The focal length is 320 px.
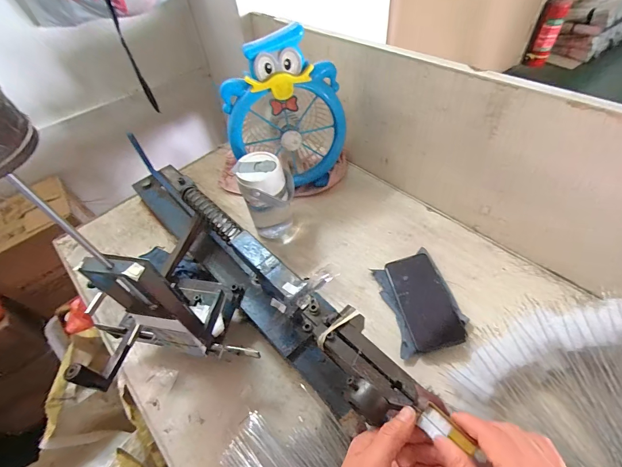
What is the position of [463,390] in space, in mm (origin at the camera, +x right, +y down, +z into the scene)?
(204, 209, 419)

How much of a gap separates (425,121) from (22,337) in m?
1.207

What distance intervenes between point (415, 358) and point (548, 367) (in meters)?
0.168

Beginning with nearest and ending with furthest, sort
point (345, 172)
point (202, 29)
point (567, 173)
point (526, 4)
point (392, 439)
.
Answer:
point (392, 439)
point (567, 173)
point (345, 172)
point (202, 29)
point (526, 4)

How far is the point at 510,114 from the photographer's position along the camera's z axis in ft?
1.467

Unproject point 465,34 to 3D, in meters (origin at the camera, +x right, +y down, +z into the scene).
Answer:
(0.932, -1.192, 1.932)

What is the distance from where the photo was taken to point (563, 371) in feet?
1.335

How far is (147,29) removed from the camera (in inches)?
33.62

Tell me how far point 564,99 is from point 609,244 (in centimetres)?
21.6

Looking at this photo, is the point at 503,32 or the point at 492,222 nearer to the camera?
the point at 492,222

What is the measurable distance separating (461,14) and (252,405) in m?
2.232

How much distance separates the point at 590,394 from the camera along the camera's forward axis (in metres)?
0.391

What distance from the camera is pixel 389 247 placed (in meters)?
0.603

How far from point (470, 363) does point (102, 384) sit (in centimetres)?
48.2

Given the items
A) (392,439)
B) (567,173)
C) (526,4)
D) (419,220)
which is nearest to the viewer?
(392,439)

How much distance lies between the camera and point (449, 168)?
0.577m

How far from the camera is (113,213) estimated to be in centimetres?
75.0

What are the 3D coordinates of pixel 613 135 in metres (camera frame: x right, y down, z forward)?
(0.358, -0.116, 0.375)

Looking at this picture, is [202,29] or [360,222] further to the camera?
[202,29]

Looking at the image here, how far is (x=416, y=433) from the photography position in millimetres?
285

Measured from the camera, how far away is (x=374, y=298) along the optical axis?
53.8 centimetres

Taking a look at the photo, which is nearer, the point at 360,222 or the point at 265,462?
the point at 265,462

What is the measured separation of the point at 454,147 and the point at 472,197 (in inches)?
3.87
